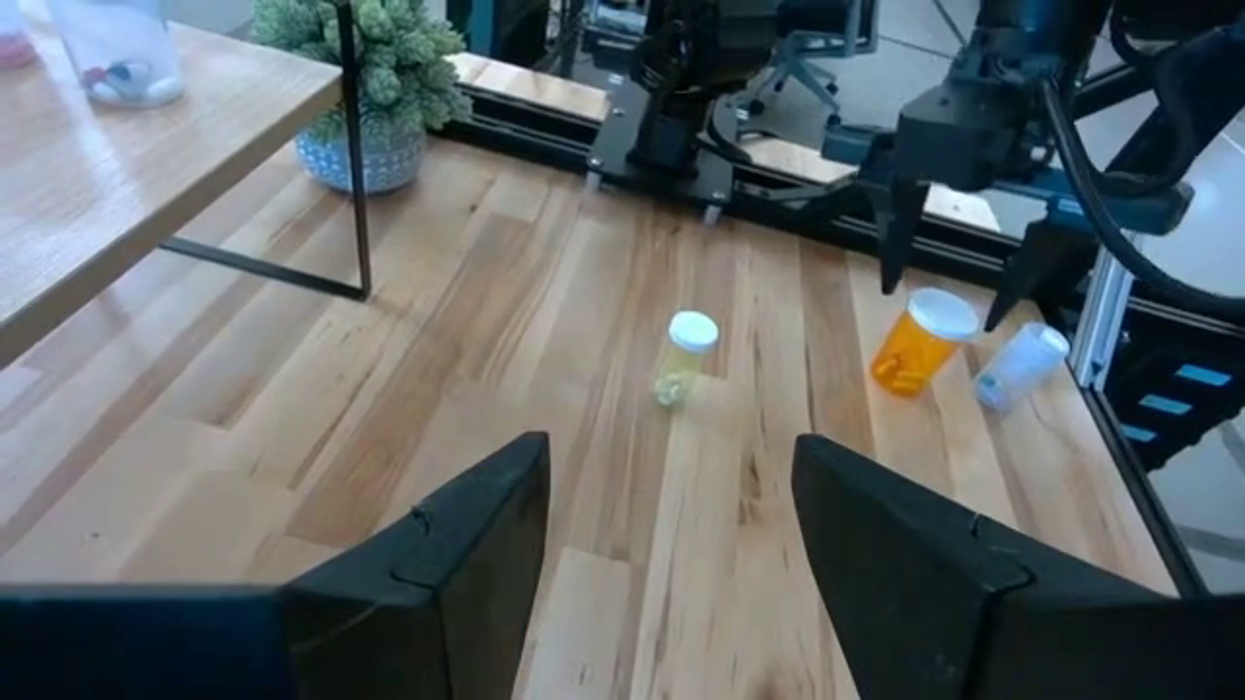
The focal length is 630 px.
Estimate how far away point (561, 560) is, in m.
0.304
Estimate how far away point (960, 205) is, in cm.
64.8
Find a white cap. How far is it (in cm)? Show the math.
Location: (944, 314)
Edge pixels: (909, 298), (977, 331)
Span in the image = sqrt((977 - 909)^2 + (331 - 298)^2) = 76 px
Actual span: about 4.6 cm
Depth = focal length * actual span / span in the image = 630 * 4.6 / 76 = 38.1 cm
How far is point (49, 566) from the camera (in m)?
0.257
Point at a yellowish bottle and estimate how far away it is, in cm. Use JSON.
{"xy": [693, 329], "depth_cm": 34.7}
